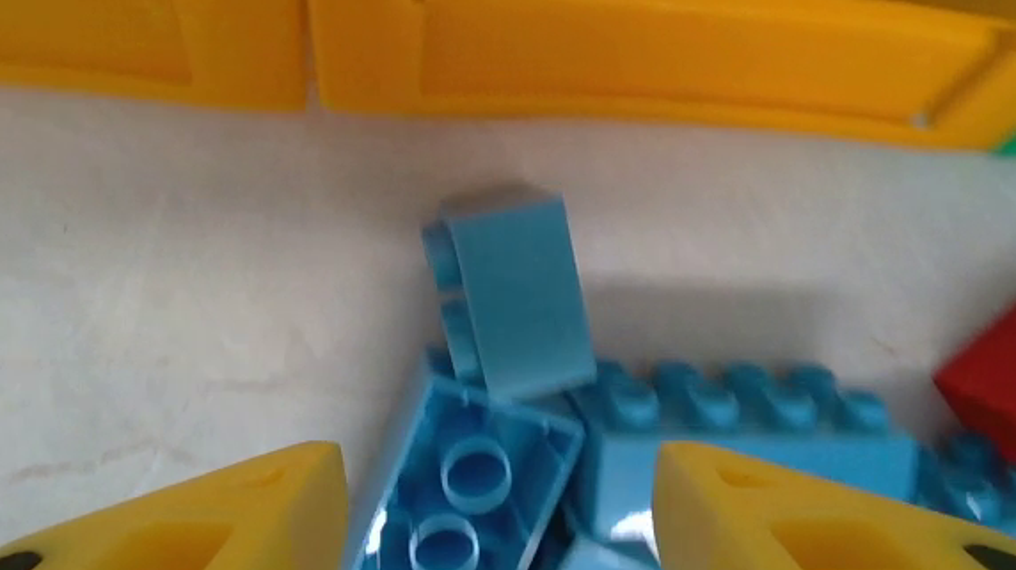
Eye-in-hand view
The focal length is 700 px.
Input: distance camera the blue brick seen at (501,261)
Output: 11.6 centimeters
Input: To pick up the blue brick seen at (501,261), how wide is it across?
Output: 2.5 centimeters
